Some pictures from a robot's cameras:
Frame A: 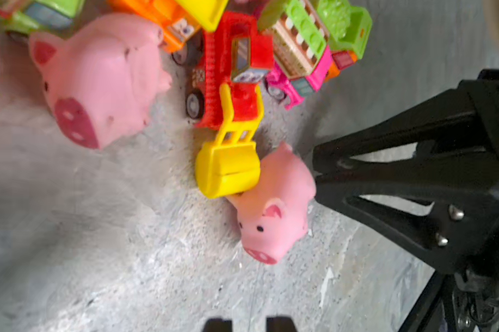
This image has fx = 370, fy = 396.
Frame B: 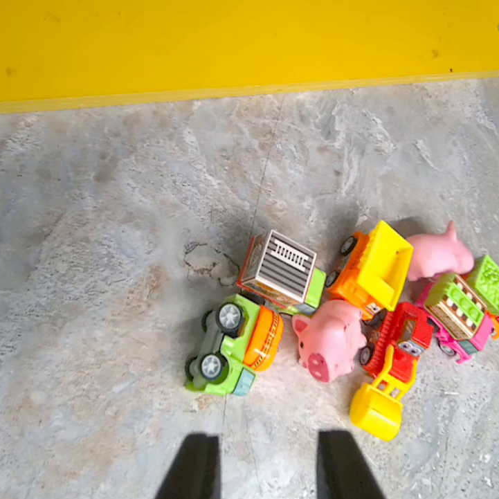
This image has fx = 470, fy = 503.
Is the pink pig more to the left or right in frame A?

left

